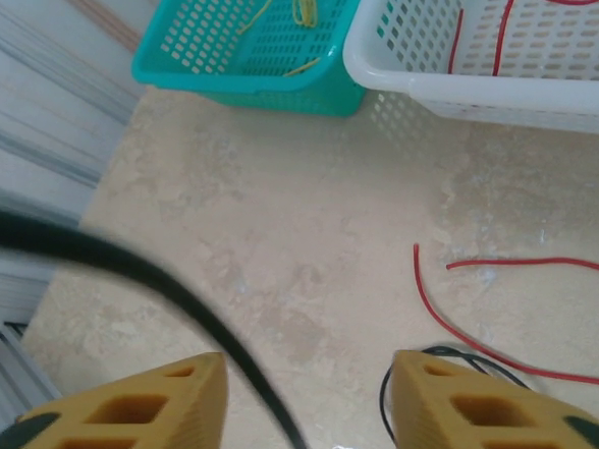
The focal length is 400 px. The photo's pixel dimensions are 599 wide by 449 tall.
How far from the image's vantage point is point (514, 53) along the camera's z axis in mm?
318

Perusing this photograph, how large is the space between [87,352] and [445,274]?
42.9 centimetres

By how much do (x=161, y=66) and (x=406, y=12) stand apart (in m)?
0.27

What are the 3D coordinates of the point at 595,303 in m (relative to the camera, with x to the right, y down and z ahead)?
(0.186, 0.050, 0.246)

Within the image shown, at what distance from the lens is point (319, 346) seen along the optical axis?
1.095ft

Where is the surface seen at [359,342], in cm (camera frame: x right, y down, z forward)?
(4.8, 9.4, 31.8)

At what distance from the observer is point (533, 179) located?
0.945 feet

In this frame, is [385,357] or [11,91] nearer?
[385,357]

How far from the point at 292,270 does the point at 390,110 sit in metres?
0.17

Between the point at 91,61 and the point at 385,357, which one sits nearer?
the point at 385,357

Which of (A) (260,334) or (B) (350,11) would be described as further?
(A) (260,334)

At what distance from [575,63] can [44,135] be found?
645 mm

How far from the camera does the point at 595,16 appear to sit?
0.965ft

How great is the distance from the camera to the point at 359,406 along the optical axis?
0.990ft

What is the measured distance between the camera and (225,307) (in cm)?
39.9

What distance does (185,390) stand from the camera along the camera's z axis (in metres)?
0.07

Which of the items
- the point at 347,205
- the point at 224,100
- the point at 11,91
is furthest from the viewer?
the point at 11,91

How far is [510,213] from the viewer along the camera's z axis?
289 millimetres

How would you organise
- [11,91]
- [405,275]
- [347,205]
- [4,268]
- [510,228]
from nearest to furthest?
[510,228], [405,275], [347,205], [11,91], [4,268]

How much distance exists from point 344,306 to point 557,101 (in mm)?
210

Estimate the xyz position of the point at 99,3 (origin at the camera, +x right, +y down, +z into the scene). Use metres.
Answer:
(-0.295, -0.326, 0.593)

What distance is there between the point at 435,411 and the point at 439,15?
0.35 meters

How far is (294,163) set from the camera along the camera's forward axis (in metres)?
0.41
